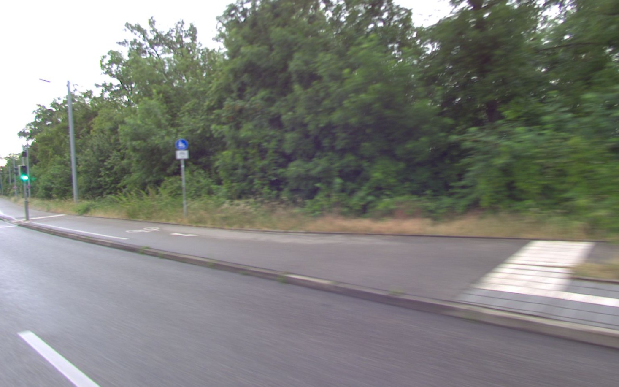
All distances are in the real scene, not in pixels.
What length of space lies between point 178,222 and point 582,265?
42.4 ft

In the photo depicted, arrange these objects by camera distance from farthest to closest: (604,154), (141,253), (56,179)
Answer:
(56,179) → (141,253) → (604,154)

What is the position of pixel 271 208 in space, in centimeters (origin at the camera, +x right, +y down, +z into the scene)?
(-119, 46, 1339)

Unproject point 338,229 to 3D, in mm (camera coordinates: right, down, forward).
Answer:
(722, 877, 10627)

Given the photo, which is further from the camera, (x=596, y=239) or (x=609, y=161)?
(x=609, y=161)

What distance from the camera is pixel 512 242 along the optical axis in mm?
8048

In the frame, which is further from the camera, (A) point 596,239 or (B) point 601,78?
(B) point 601,78

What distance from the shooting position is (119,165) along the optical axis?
23731 millimetres

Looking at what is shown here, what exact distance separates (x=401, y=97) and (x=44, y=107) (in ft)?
248

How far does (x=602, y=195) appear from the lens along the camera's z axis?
8.44m

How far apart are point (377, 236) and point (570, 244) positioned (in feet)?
12.2

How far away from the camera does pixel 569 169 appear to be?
29.7 ft

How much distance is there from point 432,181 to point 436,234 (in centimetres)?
532

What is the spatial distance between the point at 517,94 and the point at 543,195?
827 cm

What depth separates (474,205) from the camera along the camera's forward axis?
1094 centimetres

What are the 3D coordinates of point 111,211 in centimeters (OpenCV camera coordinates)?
(-1001, 87, 2115)

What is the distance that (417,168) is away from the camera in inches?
553

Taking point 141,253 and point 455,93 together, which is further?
point 455,93

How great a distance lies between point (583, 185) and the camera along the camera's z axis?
870cm

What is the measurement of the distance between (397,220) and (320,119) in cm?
416

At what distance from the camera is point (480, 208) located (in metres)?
10.8

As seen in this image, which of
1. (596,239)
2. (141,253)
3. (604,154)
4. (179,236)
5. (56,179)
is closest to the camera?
(596,239)

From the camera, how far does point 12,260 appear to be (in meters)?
9.82
